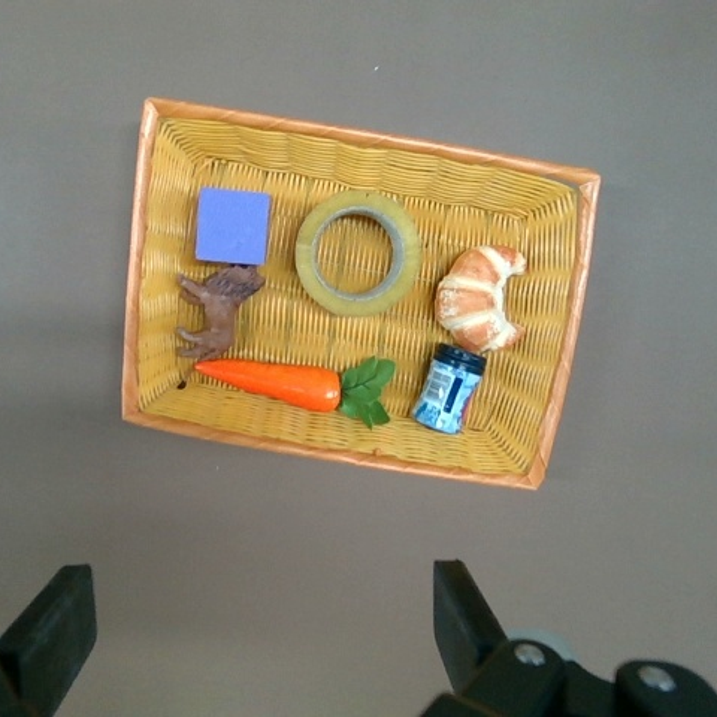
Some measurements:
From the camera's view, which way should the gripper move to get away from the croissant: right or left?
Answer:
Left.
Suppose a robot must pull the croissant, not push it, so it ends up further off-centre in the image. Which side of the croissant should the gripper hold, left or right?
Answer:
Right.
